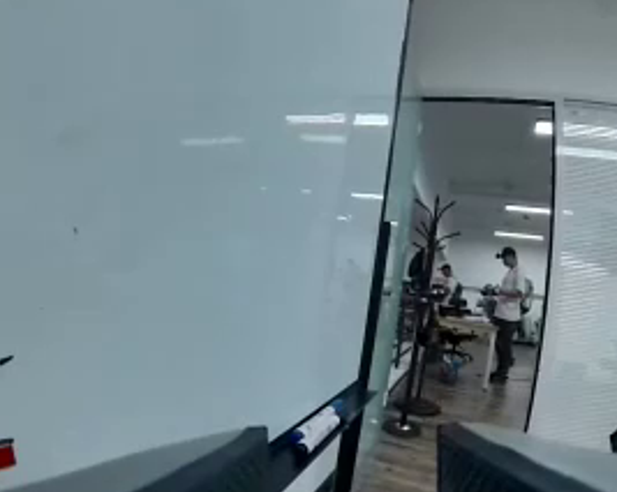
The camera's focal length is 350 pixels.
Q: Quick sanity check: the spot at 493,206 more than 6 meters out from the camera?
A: Nope
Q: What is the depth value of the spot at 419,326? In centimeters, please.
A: 239.5
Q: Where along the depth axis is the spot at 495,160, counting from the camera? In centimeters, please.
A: 250.8
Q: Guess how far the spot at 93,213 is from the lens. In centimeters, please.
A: 16.1
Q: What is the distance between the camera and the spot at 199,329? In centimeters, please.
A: 23.7
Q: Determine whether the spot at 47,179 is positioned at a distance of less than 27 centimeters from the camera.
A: Yep
